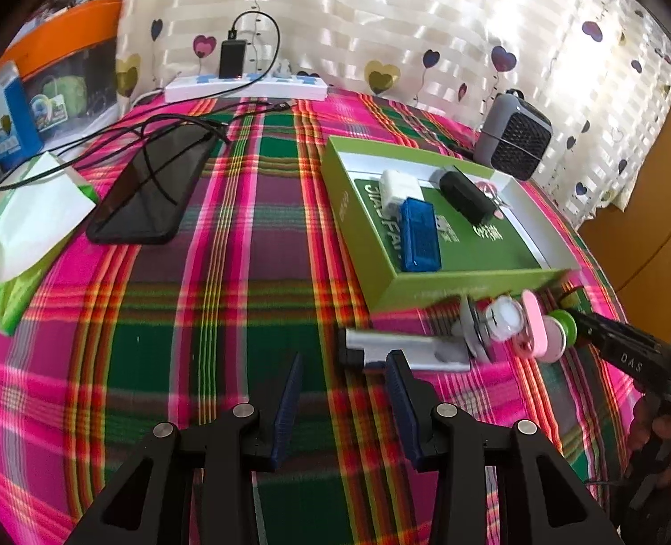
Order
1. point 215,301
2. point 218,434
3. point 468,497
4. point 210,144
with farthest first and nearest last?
point 210,144, point 215,301, point 218,434, point 468,497

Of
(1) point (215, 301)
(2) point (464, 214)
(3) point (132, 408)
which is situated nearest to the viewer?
(3) point (132, 408)

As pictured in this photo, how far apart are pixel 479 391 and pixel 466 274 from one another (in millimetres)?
70

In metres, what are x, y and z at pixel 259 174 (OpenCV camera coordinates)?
(-0.061, -0.080, 0.207)

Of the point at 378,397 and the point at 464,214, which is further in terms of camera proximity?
the point at 464,214

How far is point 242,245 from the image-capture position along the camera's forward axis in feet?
0.524

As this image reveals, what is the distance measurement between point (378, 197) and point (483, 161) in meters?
0.227

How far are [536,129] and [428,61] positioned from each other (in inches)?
10.62

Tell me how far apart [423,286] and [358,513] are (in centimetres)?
11.5

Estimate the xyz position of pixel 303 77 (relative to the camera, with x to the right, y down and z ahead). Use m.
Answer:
(-0.055, -0.331, 0.377)

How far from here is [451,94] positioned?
467mm

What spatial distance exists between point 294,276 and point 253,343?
0.150ft

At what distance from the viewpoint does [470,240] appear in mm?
218

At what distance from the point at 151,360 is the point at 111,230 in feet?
0.318

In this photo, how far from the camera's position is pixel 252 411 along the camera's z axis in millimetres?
72

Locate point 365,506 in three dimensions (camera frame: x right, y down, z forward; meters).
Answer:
(0.013, 0.102, 0.087)

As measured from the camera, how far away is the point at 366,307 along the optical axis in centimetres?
15.2

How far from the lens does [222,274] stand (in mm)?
145

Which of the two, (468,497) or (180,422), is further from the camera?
(180,422)

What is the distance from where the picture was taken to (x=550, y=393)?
0.462 ft

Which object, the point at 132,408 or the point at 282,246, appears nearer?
the point at 132,408

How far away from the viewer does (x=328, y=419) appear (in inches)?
4.36

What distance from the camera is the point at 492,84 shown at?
0.442 meters
